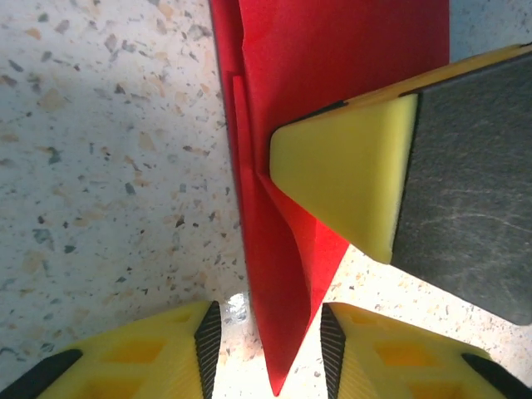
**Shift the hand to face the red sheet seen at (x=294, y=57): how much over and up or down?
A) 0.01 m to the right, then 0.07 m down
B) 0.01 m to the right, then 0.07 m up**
B) 0.01 m to the right, then 0.07 m up

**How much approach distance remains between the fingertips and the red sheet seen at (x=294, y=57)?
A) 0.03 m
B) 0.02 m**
A) 0.03 m

